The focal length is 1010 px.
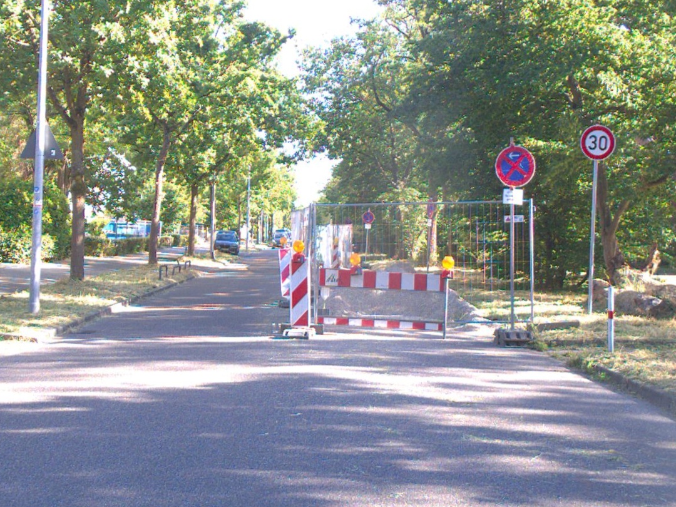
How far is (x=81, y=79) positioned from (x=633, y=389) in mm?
17055

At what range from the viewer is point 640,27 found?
2459 cm

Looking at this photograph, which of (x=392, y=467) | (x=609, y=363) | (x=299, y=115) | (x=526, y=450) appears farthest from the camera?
(x=299, y=115)

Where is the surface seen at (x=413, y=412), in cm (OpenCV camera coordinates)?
(66, 134, 901)

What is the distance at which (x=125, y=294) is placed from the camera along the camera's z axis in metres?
23.7

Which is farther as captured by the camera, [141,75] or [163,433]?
[141,75]

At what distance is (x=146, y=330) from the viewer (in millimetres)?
16913

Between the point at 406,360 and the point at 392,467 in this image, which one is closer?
the point at 392,467

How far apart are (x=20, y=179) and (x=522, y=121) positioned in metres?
25.8

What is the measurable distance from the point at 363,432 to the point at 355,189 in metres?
61.1

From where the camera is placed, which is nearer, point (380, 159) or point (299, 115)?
point (299, 115)

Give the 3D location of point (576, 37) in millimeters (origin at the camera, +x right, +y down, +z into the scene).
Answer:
(5629, -4887, 24383)

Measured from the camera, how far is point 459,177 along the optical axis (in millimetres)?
30434

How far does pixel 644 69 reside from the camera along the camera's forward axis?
22663 mm

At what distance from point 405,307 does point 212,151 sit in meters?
28.8

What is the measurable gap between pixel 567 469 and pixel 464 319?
9.22 meters

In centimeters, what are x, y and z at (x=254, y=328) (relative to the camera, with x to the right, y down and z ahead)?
(-140, 120, 1686)

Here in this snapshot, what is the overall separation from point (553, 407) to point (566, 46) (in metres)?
14.2

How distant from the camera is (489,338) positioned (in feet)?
53.0

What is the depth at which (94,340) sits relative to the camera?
603 inches

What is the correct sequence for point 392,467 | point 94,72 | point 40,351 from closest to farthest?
point 392,467 < point 40,351 < point 94,72

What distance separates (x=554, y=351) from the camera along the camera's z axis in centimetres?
1451

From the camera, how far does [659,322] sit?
1716 centimetres
